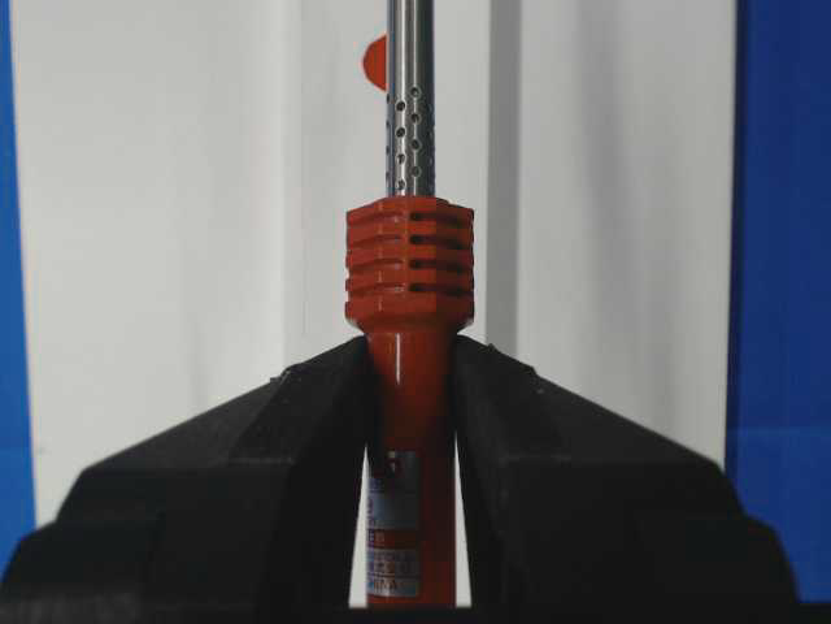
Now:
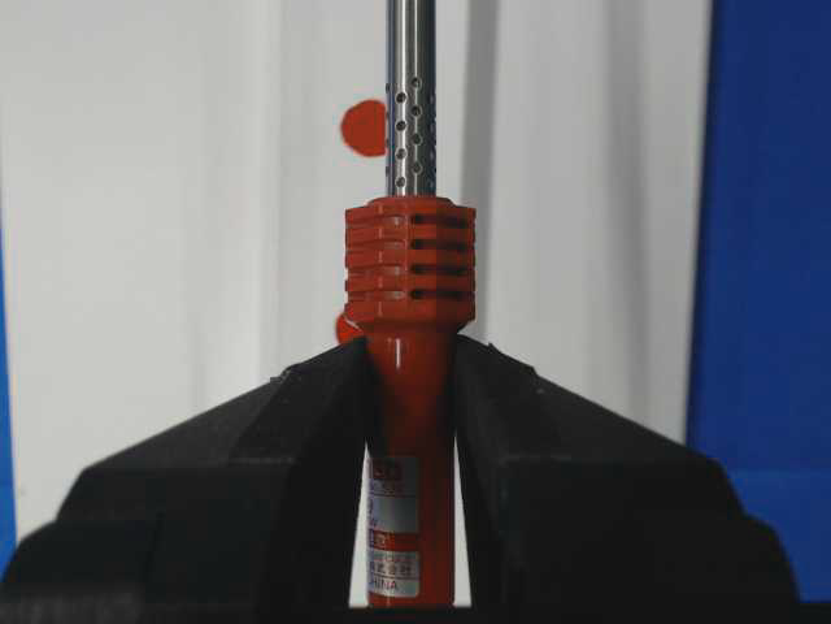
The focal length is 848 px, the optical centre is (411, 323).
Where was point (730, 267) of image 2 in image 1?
[770, 209]
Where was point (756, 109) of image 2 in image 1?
[796, 42]
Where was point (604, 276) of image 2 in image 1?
[638, 219]
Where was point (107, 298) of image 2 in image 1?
[121, 249]
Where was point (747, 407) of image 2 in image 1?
[789, 358]
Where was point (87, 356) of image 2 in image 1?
[102, 310]
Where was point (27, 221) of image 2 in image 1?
[39, 170]
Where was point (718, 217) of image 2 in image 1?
[757, 157]
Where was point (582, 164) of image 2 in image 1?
[614, 102]
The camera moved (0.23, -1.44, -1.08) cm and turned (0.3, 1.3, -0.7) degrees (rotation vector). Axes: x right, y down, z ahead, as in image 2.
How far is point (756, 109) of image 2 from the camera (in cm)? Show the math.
Same point in image 1: (796, 42)
Lens distortion: small
With the camera's turn undone = (796, 42) rotated by (-0.3, -1.3, 0.7) degrees = (776, 54)
Parallax in y = 54 - 109 = -55 px
Pixels from centre = 54 - 323 = -269 px
Depth = (focal length · move down - pixels from centre · move ahead) / parallax = (848 · (-1.44) - (-269) · (-1.08)) / (-55) = (-1221.12 - 290.52) / (-55) = -1511.64 / (-55) = 27.5 cm
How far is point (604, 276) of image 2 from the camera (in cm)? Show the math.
Same point in image 1: (638, 219)
Lens distortion: small
With the camera's turn undone = (638, 219) rotated by (-0.3, -1.3, 0.7) degrees = (619, 227)
Parallax in y = 227 - 276 = -49 px
Pixels from centre = 227 - 323 = -96 px
Depth = (focal length · move down - pixels from centre · move ahead) / parallax = (848 · (-1.44) - (-96) · (-1.08)) / (-49) = (-1221.12 - 103.68) / (-49) = -1324.8 / (-49) = 27.0 cm
